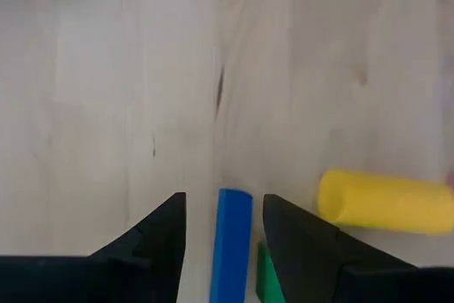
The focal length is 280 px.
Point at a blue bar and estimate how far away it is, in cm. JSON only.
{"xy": [231, 249], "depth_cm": 14.4}
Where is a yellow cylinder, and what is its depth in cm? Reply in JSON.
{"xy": [388, 202], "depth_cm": 13.8}
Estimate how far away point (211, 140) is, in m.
0.166
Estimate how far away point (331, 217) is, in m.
0.147
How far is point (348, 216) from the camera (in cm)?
14.0
